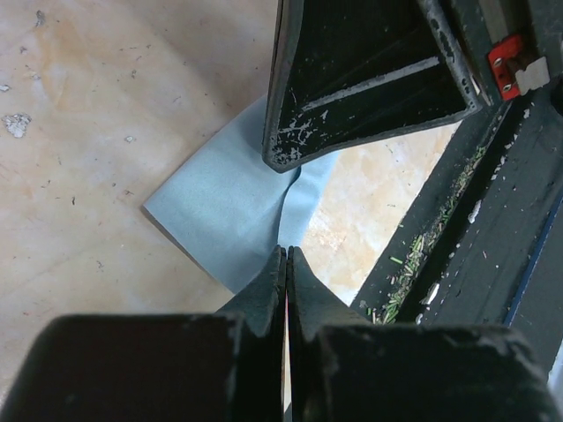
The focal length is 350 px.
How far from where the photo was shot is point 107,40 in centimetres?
14.4

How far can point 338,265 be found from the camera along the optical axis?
0.180 metres

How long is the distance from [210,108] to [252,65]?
3.2 centimetres

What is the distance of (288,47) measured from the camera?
0.313ft

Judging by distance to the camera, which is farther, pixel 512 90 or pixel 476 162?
pixel 476 162

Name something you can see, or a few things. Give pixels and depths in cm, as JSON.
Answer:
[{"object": "black base rail", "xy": [458, 255], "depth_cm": 21.2}, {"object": "light blue cloth", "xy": [219, 206], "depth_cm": 15.6}]

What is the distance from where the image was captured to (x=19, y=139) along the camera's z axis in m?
0.130

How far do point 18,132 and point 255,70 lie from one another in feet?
0.338

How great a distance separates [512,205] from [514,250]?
1.22 inches

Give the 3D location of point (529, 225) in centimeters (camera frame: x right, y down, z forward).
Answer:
(17.5, 1.0, 23.9)

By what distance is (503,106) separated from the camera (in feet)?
0.859

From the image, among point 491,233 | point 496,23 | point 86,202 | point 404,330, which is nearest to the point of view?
point 404,330

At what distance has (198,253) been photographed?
151mm

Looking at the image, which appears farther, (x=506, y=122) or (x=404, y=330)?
(x=506, y=122)

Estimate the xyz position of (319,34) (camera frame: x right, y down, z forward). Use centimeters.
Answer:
(1.1, -5.0, 9.8)

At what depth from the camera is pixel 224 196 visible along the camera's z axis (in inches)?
6.19

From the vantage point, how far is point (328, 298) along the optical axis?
90mm

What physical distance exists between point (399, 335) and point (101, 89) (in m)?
0.152
